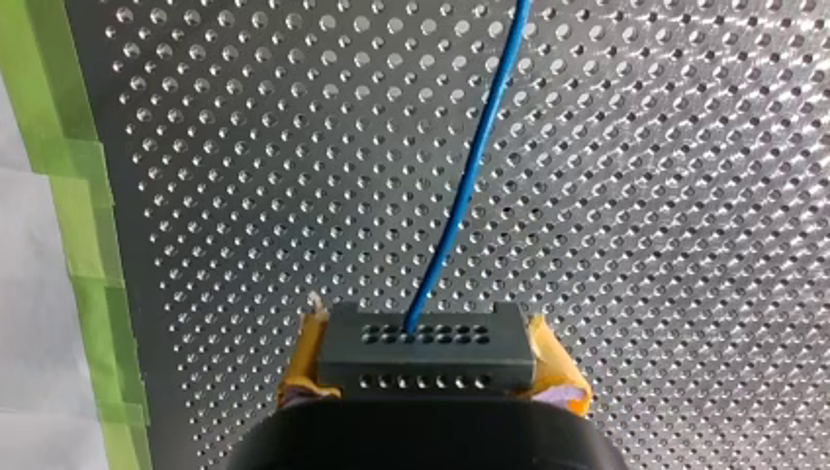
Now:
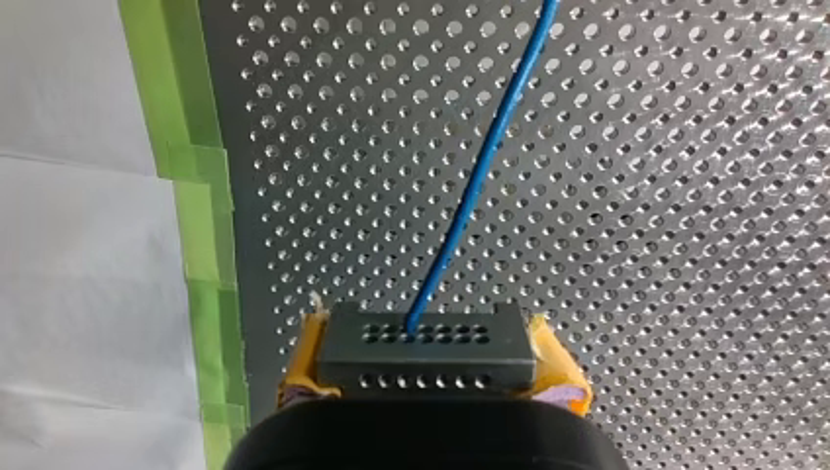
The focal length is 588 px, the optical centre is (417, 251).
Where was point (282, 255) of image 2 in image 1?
[169, 251]
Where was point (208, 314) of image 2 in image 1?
[96, 312]
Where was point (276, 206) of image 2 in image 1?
[159, 200]
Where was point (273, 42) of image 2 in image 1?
[143, 35]
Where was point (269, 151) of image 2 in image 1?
[147, 145]
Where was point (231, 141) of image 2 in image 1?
[108, 135]
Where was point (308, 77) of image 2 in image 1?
[182, 69]
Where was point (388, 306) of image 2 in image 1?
[282, 301]
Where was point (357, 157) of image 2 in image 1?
[239, 151]
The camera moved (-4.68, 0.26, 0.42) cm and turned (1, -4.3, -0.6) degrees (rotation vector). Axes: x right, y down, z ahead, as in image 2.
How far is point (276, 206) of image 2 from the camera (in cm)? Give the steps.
In image 1: (159, 200)
Lens distortion: small
Corrected for the turn = (159, 200) rotated by (-1, 4.3, 0.6) degrees = (211, 209)
Parallax in x = 211 - 276 = -65 px
Pixels from centre = 211 - 417 = -206 px
Depth = (focal length * move right - pixels from centre * move ahead) / parallax = (588 * (-4.68) - (-206) * 0.42) / (-65) = (-2751.84 - (-86.52)) / (-65) = -2665.32 / (-65) = 41.0 cm
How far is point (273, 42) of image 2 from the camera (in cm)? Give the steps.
In image 1: (143, 35)
Lens distortion: small
Corrected for the turn = (143, 35) rotated by (-1, 4.3, 0.6) degrees = (199, 51)
Parallax in x = 199 - 273 = -74 px
Pixels from centre = 199 - 417 = -218 px
Depth = (focal length * move right - pixels from centre * move ahead) / parallax = (588 * (-4.68) - (-218) * 0.42) / (-74) = (-2751.84 - (-91.56)) / (-74) = -2660.28 / (-74) = 35.9 cm
